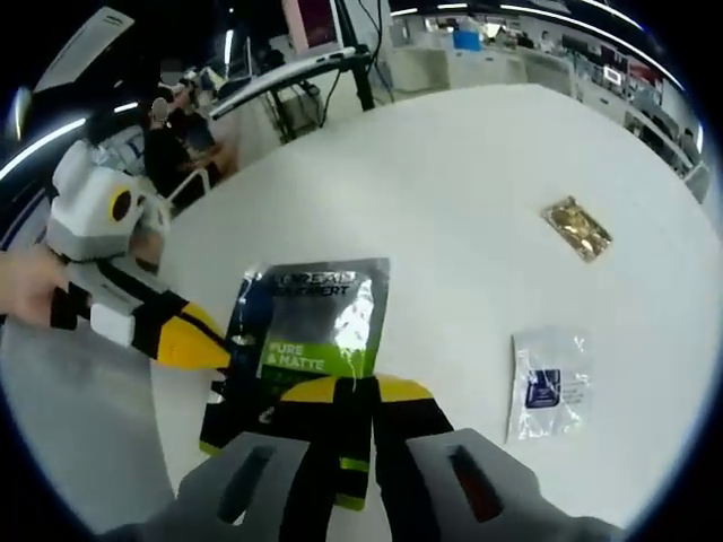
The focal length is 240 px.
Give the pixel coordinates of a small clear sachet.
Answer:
(548, 384)

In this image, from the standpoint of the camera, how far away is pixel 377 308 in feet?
0.494

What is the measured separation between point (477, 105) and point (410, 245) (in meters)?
0.387

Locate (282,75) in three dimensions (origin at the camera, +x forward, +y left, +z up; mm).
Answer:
(276, 121, 321)

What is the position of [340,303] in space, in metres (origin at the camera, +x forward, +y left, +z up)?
(0.158, 0.011, -0.021)

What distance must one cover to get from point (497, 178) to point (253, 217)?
0.267 m

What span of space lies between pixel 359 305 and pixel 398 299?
0.082 ft

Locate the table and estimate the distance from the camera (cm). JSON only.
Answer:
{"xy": [453, 181], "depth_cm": 20.8}

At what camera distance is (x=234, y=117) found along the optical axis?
3.870ft

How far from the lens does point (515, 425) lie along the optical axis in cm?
8.8

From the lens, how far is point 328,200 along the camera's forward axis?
0.763ft

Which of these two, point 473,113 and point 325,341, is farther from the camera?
point 473,113

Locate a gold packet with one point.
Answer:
(576,228)

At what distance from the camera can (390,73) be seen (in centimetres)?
244.5

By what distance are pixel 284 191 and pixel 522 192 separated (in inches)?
10.31

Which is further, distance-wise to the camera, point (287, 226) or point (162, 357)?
point (287, 226)

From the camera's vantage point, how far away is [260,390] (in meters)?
0.130

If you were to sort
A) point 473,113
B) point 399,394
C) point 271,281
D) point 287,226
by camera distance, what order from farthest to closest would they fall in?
point 473,113 > point 287,226 > point 271,281 > point 399,394

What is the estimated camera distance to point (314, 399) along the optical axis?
0.084 meters

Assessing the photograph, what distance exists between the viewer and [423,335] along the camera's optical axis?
134mm
